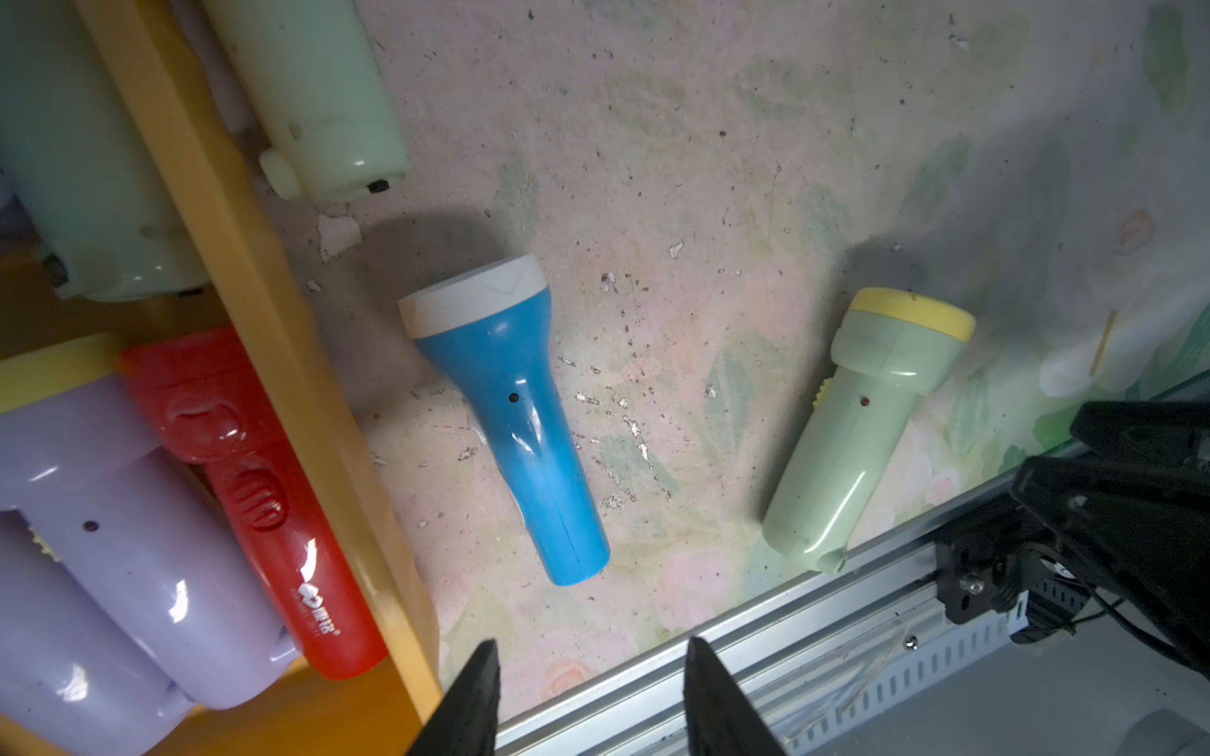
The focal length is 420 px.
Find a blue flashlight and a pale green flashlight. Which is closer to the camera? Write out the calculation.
Blue flashlight: pixel (476, 321), depth ≈ 12.3 cm
Pale green flashlight: pixel (901, 339), depth ≈ 17.5 cm
Compare the depths: 12.3 < 17.5
Answer: blue flashlight
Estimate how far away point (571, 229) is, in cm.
16.6
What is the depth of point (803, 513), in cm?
20.6
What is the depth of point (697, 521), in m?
0.218
